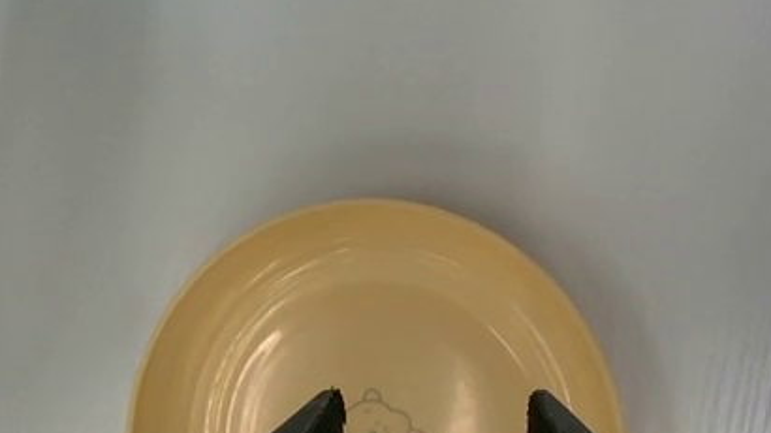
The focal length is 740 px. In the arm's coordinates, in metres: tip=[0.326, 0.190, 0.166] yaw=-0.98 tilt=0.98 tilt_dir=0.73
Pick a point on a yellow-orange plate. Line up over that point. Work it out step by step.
Yellow-orange plate: pixel (393, 304)
Spot straight below the gripper: (509, 386)
Gap right in the image ≈ -0.046 m
Gap up in the image ≈ 0.033 m
Image right, in the arm's axes = (cos(yaw), sin(yaw)) = (cos(-0.98), sin(-0.98)) = (0.557, -0.830)
Image up, in the arm's axes = (-sin(yaw), cos(yaw)) = (0.830, 0.557)
Move = gap right × image right + gap up × image up = -0.046 × (0.557, -0.830) + 0.033 × (0.830, 0.557) = (0.002, 0.057) m
Target = tip + move = (0.326, 0.190) + (0.002, 0.057) = (0.328, 0.247) m
Distance to move = √(0.002² + 0.057²) = 0.057 m
Lined up before moving (within 0.02 m)? 0.057 ≥ 0.02, so no
